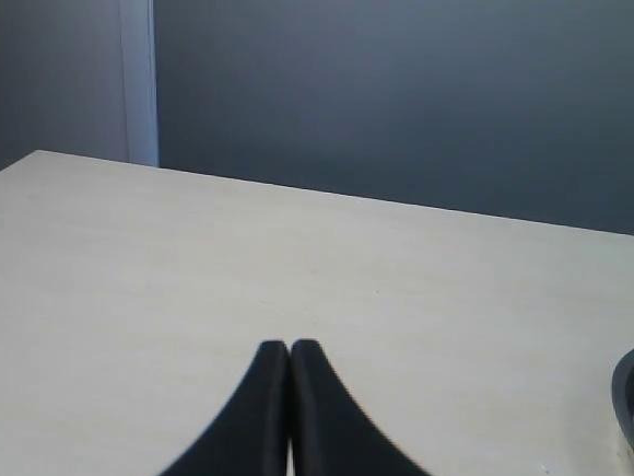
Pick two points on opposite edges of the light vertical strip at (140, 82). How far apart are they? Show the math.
Physical size: about 5.1 cm
Endpoints: (124, 83), (155, 82)
Size in pixels = sqrt((155 - 124)^2 + (83 - 82)^2) = 31 px
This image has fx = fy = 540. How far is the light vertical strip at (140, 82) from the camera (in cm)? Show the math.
Distance = focal length * physical size / size in pixels = 540 * 5.1 / 31 = 88.8 cm
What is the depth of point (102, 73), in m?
0.885
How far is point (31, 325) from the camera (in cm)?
43.3
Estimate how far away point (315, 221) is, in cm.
64.3
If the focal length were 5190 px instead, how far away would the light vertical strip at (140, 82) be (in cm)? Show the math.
Distance = focal length * physical size / size in pixels = 5190 * 5.1 / 31 = 853.8 cm
